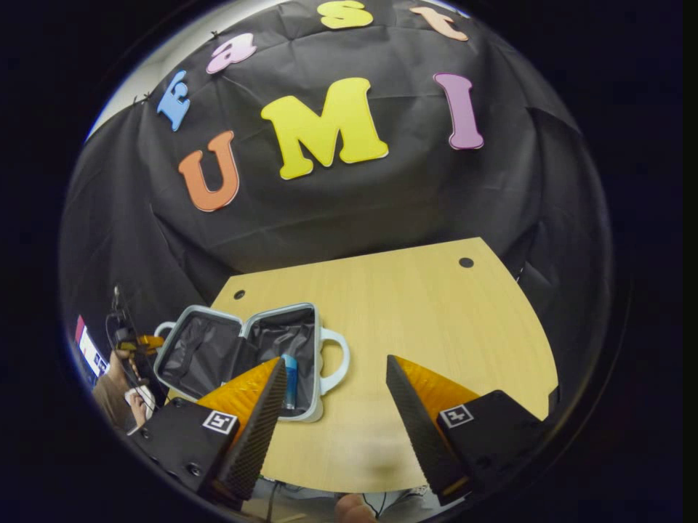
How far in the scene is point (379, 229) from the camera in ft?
2.782

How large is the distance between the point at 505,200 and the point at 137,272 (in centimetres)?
150.9

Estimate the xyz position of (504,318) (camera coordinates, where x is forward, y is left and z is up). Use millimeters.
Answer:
(519, -415, -156)

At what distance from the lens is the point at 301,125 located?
62.2cm

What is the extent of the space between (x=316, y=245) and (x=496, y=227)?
0.741 meters

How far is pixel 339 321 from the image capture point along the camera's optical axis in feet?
2.091

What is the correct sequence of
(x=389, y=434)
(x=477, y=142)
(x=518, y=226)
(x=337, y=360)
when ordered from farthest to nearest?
1. (x=518, y=226)
2. (x=477, y=142)
3. (x=337, y=360)
4. (x=389, y=434)

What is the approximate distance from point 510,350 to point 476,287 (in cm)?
25.1

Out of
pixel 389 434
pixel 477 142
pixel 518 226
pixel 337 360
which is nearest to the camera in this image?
pixel 389 434

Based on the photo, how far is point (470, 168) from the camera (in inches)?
27.80

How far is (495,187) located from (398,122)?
0.446 m

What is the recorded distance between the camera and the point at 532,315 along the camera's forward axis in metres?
0.498

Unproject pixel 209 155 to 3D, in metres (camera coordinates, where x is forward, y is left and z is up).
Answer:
(0.669, 0.478, 0.449)

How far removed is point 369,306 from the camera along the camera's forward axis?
66.5cm

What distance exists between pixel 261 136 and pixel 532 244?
1235 millimetres

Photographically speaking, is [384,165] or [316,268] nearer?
[384,165]

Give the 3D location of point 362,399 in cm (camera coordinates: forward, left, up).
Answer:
(42.4, -3.5, -32.5)

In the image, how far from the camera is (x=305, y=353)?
0.519 metres

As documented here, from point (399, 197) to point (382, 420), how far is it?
2.392 feet

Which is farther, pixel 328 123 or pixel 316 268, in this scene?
pixel 316 268

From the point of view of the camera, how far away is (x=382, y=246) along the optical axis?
0.896 m

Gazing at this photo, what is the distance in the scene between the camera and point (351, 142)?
65.5 centimetres

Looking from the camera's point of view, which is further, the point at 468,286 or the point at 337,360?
the point at 468,286
